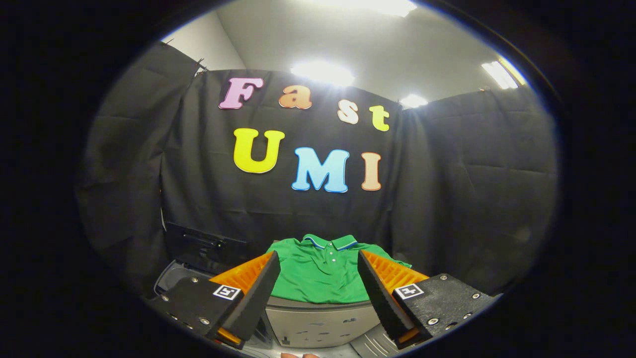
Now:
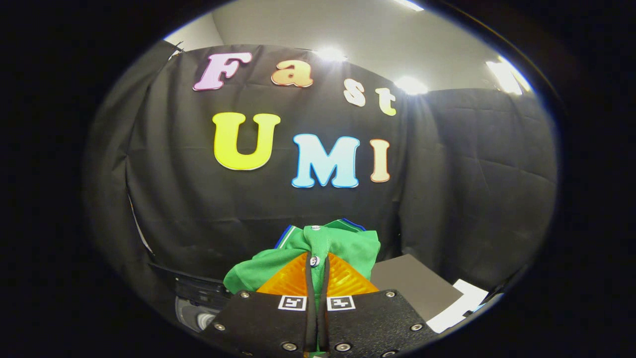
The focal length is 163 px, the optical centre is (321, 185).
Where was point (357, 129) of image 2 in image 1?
[348, 143]
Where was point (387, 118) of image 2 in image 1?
[380, 133]
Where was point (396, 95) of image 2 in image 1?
[390, 112]
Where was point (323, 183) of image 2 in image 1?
[317, 187]
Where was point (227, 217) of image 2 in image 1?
[238, 209]
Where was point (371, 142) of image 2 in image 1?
[363, 155]
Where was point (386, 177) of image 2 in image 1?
[377, 186]
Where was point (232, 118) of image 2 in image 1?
[249, 132]
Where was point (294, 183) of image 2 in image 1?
[293, 186]
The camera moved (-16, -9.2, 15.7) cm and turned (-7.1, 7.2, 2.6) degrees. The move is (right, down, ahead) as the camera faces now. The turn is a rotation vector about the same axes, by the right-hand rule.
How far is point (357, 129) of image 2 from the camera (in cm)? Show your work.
Match in image 1: (348, 143)
Lens distortion: too large to triangulate
Depth by eye: about 85.0 cm
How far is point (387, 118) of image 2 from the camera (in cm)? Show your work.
Match in image 1: (380, 133)
Lens distortion: too large to triangulate
Depth by eye: about 93.1 cm
